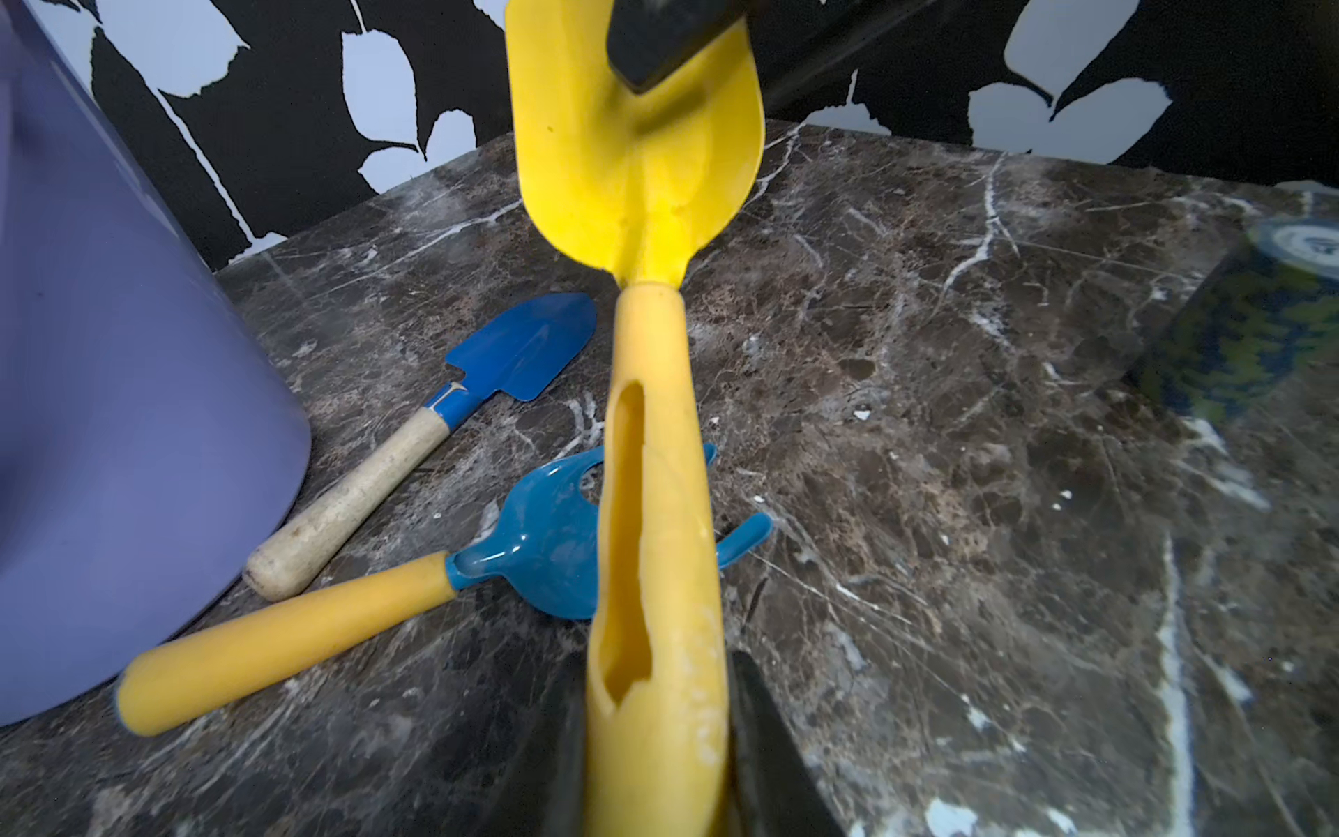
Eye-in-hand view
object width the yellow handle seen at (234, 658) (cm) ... 2.3
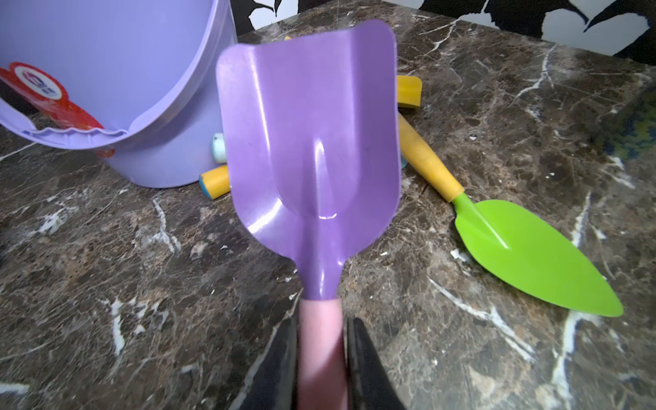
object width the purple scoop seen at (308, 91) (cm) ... 6.8
